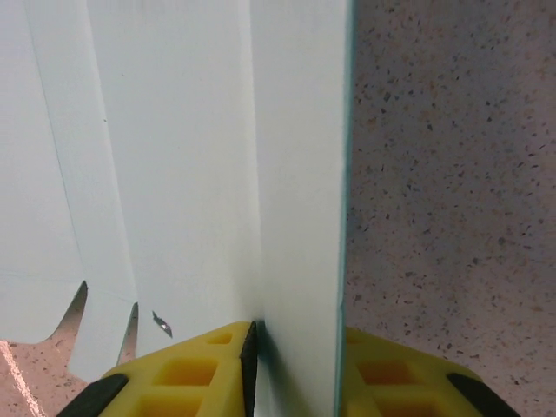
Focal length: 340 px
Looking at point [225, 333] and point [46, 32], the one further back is point [46, 32].
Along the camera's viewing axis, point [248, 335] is 3.1 inches out.
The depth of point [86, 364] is 7.0 inches.
